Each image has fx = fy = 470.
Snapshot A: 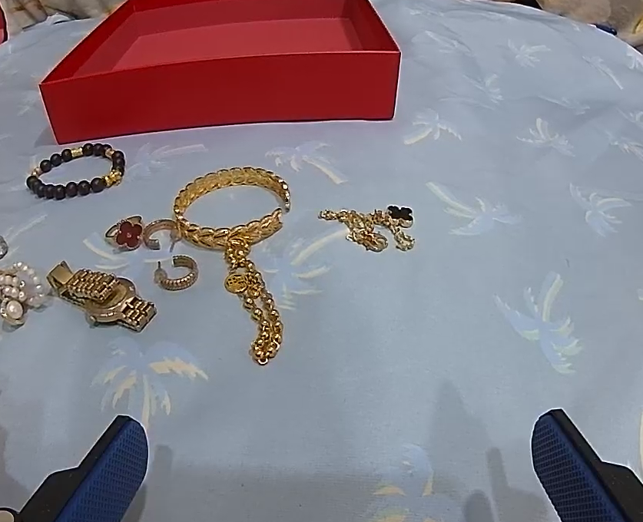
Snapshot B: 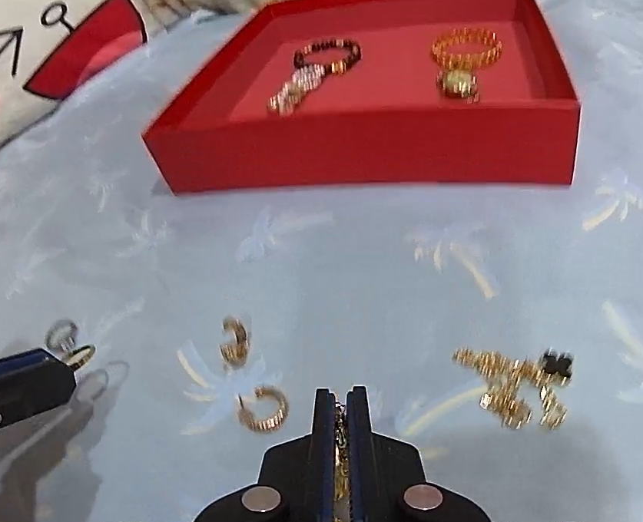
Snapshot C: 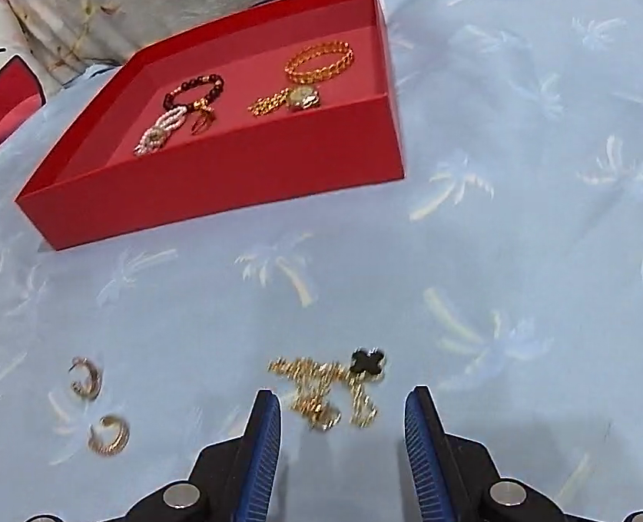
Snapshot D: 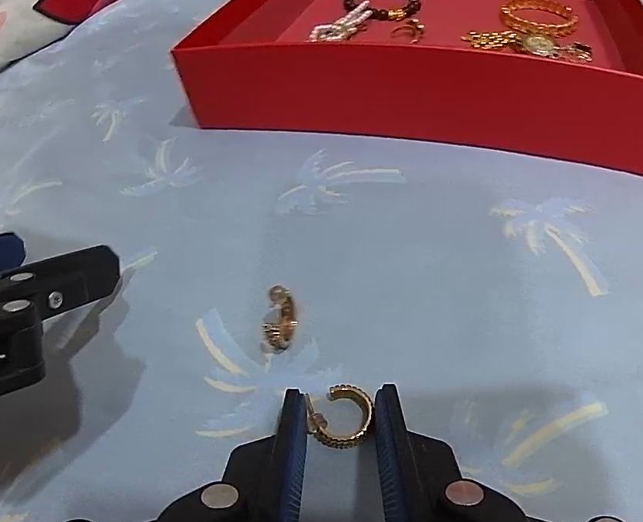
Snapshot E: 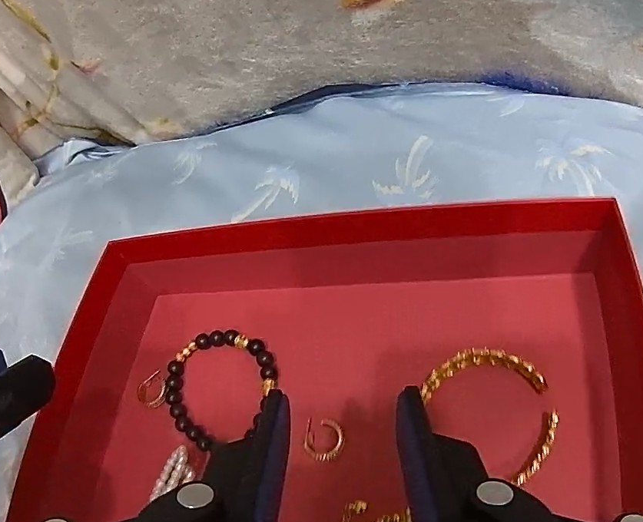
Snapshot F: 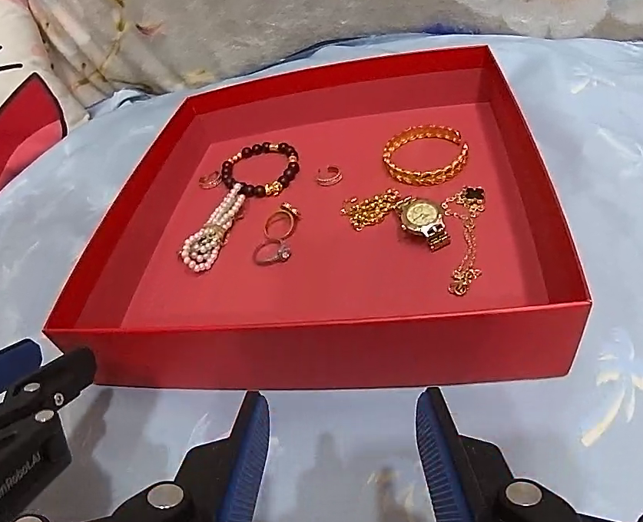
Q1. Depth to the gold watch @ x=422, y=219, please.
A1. Roughly 24.5 centimetres

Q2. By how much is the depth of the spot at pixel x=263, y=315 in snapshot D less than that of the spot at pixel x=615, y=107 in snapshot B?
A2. 10.1 centimetres

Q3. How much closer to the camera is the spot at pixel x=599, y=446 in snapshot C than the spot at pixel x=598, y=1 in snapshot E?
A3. 7.7 centimetres

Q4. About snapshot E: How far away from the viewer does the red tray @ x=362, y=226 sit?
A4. Roughly 19.7 centimetres

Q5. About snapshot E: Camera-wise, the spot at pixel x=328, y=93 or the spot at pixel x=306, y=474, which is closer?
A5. The spot at pixel x=306, y=474

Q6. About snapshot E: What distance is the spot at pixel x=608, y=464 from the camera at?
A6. Roughly 14.1 centimetres

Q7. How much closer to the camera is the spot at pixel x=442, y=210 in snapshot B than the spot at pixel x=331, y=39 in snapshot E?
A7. 5.5 centimetres

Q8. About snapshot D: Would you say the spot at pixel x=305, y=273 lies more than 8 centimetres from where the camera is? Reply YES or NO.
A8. YES

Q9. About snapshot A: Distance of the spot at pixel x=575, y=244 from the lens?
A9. Roughly 21.6 centimetres

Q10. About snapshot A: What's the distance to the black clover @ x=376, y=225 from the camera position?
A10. Roughly 22.3 centimetres

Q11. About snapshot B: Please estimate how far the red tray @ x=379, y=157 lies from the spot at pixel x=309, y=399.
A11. Roughly 12.9 centimetres

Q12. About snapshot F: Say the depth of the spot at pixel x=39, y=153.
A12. Roughly 49.1 centimetres

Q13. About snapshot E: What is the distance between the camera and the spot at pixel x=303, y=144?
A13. Roughly 30.0 centimetres

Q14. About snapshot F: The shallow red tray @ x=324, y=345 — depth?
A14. Roughly 17.8 centimetres

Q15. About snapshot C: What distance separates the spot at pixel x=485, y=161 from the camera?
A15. Roughly 23.2 centimetres

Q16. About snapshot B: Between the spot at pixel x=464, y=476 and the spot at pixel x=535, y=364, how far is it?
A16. Roughly 5.0 centimetres

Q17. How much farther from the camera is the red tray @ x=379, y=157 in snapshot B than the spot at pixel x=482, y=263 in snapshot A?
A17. 3.5 centimetres

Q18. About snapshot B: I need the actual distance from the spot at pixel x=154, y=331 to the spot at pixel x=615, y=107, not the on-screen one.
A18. Roughly 30.4 centimetres

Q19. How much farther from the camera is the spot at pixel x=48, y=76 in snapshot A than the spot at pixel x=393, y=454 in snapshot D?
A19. 18.4 centimetres

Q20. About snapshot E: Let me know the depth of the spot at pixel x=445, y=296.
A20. Roughly 20.8 centimetres

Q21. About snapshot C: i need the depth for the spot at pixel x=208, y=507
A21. Roughly 7.5 centimetres

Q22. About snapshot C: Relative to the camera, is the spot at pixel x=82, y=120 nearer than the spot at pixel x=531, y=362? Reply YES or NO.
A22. NO

